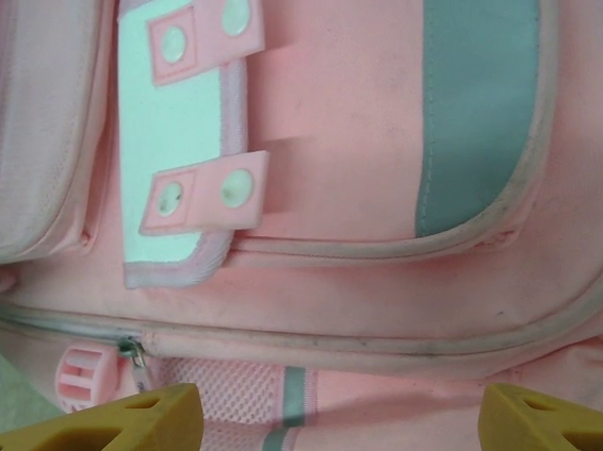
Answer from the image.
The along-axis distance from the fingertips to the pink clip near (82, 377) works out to 8 cm.
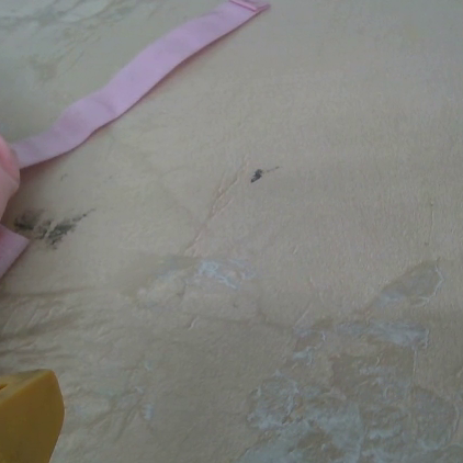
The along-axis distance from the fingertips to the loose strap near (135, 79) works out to 20 cm.
